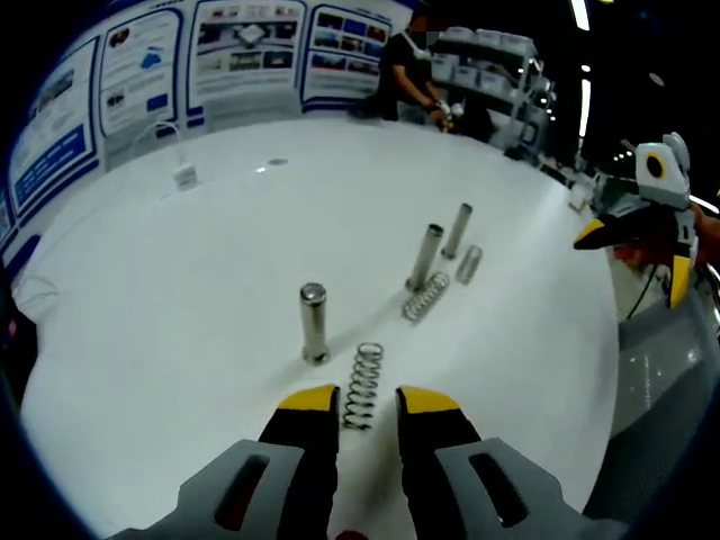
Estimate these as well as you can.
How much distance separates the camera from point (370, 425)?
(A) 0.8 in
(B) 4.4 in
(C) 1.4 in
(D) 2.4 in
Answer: B
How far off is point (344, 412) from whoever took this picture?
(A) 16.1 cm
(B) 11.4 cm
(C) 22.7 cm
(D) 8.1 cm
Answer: B
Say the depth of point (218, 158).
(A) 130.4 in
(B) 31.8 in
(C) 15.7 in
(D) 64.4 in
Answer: C
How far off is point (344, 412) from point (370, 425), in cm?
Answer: 1.6 cm
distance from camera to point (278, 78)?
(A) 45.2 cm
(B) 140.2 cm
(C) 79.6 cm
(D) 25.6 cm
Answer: B
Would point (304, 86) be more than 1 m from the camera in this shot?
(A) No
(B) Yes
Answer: B
